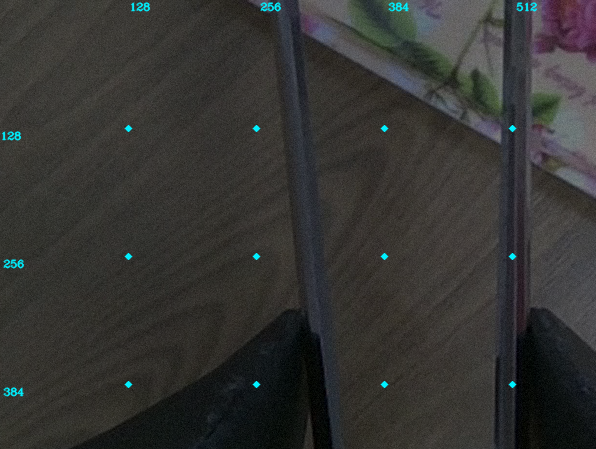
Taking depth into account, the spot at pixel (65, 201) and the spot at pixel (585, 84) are 0.147 m apart.
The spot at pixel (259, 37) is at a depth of 0.219 m.
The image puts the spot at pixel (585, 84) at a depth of 0.204 m.
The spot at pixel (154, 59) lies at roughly 0.221 m from the camera.
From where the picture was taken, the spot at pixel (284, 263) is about 0.210 m away.
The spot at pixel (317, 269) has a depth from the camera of 0.208 m.
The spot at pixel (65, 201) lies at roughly 0.219 m from the camera.
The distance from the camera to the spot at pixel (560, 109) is 0.204 m.
